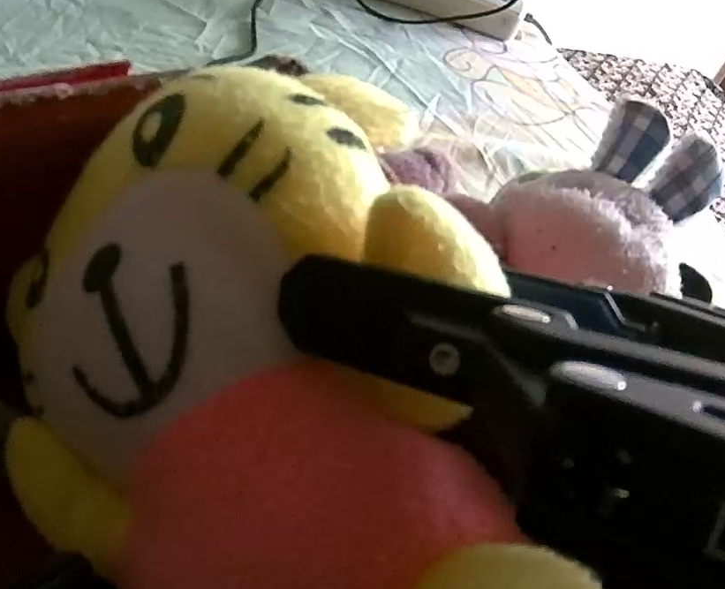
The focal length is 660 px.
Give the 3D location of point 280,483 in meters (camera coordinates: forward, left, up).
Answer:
(0.110, 0.014, -0.032)

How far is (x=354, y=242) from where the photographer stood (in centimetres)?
12.3

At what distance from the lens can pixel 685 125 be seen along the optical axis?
0.941m

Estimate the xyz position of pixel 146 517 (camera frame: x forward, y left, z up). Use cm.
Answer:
(11.9, 4.2, -4.3)

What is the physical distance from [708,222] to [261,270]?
479 mm

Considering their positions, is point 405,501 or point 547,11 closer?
point 405,501

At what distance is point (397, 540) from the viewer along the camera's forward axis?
10.2 cm

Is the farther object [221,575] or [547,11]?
[547,11]

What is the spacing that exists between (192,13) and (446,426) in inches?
17.09

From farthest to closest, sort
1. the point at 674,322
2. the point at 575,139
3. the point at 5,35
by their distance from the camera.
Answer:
the point at 575,139 > the point at 5,35 > the point at 674,322

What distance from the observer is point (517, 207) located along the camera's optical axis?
24.1 centimetres

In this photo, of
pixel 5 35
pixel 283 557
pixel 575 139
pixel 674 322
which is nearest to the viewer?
pixel 283 557

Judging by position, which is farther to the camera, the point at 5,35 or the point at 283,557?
the point at 5,35

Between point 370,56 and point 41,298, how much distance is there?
385 millimetres

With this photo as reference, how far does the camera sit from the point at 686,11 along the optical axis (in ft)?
3.315

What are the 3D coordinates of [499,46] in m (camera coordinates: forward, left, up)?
(0.562, -0.125, 0.228)

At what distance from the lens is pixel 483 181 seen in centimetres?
41.0

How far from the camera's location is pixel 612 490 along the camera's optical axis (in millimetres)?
61

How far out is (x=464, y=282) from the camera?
118 mm

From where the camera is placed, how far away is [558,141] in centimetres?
47.9

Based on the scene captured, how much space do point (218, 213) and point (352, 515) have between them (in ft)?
0.204

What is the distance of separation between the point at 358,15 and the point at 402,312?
1.571ft
